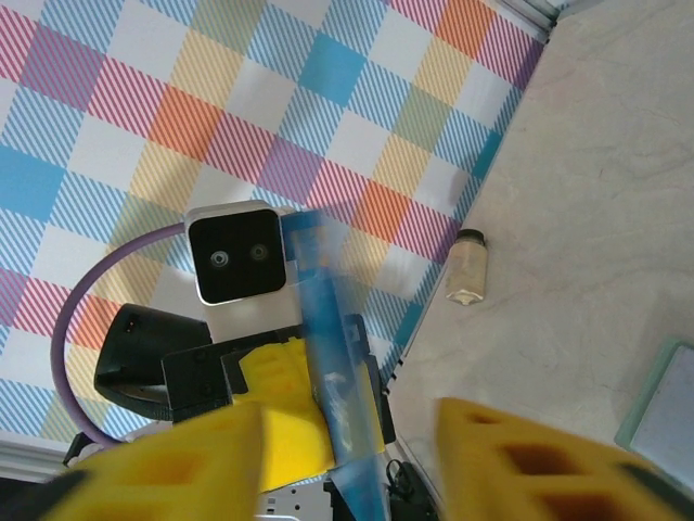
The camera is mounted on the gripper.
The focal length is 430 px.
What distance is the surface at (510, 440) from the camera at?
Looks like 7.1cm.
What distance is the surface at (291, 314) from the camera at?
Looks like 21.0cm.
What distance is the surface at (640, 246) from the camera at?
Looks like 41.7cm.
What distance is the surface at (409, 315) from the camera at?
Looks like 82.6cm.
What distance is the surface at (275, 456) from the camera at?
Looks like 13.1cm.
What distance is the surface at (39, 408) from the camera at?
Looks like 68.8cm.
